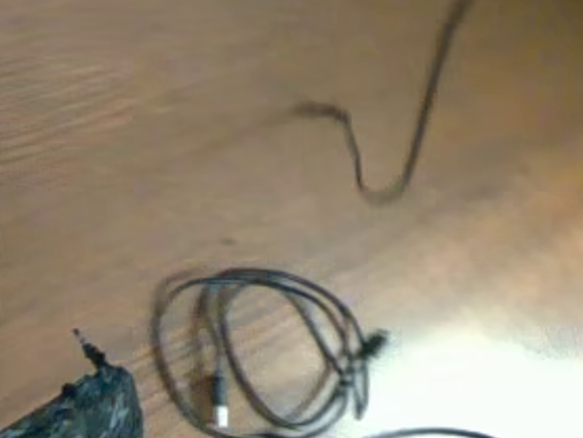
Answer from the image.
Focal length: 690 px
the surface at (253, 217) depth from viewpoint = 19 inches
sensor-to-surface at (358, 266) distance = 20 inches
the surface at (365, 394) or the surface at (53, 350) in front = The surface at (53, 350)
